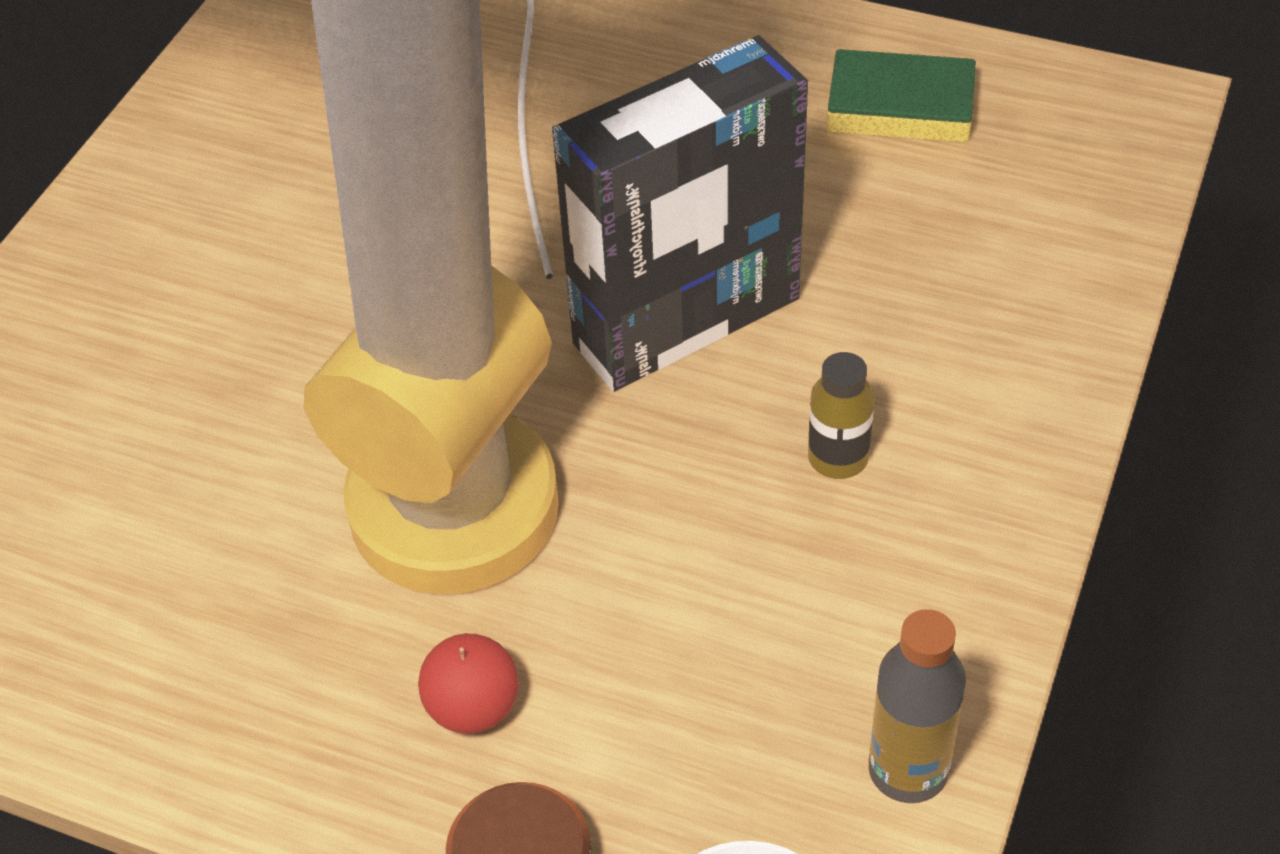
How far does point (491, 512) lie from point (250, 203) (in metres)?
0.403

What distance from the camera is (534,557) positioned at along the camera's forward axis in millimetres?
1264

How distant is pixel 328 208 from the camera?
1493 mm

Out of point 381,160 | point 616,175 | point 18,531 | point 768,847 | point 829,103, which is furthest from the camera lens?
point 829,103

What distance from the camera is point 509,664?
116.4 centimetres

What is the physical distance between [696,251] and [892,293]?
18.7 cm

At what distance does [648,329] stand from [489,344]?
0.211m

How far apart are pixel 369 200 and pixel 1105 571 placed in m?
1.244

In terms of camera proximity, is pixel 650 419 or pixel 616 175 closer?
pixel 616 175

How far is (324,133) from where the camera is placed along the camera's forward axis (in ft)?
5.086

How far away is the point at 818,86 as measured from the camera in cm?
156.5

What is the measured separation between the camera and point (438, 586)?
1242 mm

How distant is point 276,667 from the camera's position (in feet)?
4.006

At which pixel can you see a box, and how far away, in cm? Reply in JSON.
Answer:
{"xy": [683, 209], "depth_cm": 126.5}

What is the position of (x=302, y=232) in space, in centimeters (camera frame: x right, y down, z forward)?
(-26.5, -15.3, 147.7)

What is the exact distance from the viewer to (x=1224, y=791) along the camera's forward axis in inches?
73.26

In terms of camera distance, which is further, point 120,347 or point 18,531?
point 120,347

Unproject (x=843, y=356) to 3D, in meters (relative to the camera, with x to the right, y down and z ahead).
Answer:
(0.136, -0.047, 1.252)
